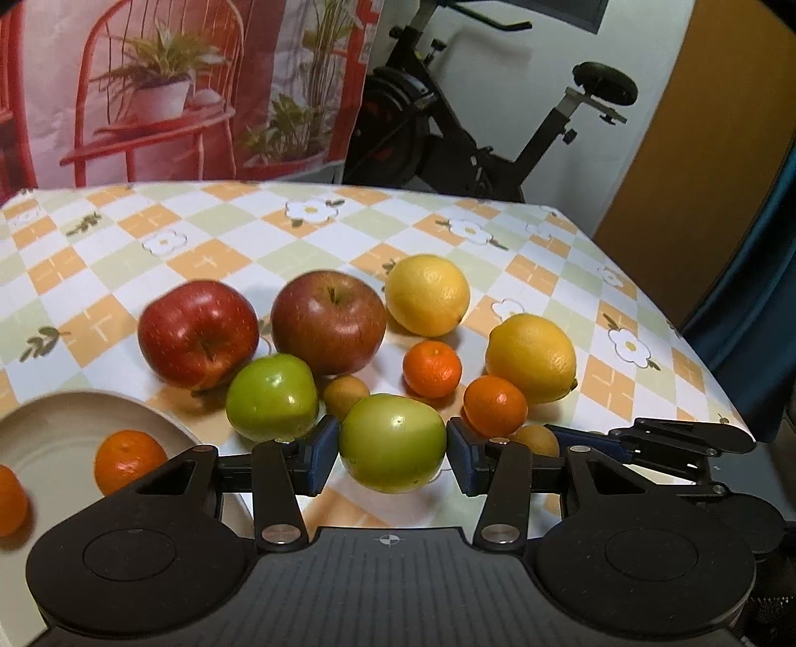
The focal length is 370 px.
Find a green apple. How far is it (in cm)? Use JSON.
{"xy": [392, 443], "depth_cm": 13.9}
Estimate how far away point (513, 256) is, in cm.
39.7
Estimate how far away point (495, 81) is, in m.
1.13
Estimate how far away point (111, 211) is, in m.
0.30
